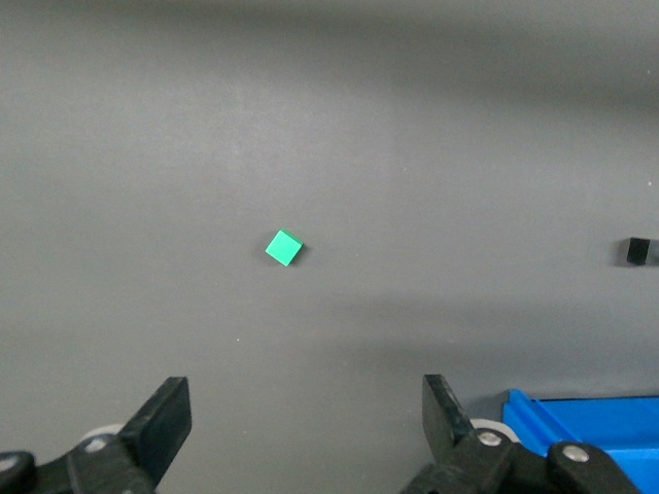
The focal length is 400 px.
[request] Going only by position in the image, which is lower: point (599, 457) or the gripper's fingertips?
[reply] point (599, 457)
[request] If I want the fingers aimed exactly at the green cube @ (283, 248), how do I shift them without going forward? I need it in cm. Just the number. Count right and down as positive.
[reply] [-5.8, -3.2]
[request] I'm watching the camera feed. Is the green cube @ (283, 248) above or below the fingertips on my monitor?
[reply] above
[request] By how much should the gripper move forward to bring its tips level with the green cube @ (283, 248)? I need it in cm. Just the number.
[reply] 39.1
